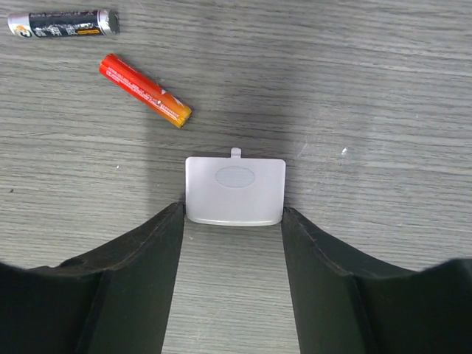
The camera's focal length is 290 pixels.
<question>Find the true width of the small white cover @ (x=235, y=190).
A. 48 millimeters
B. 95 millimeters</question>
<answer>A.</answer>
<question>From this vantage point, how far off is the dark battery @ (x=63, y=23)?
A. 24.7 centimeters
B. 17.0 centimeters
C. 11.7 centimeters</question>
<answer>C.</answer>
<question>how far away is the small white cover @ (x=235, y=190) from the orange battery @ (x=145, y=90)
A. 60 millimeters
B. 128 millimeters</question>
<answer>A.</answer>
